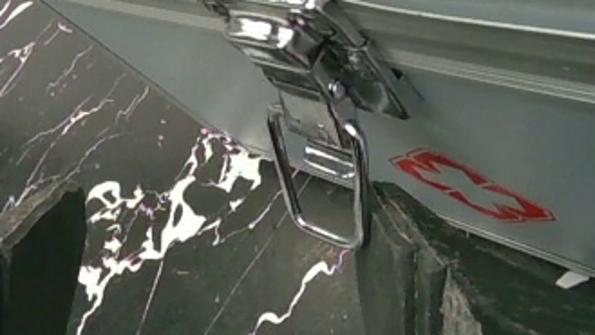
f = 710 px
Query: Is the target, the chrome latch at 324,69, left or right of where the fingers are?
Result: Right for the chrome latch at 324,69.
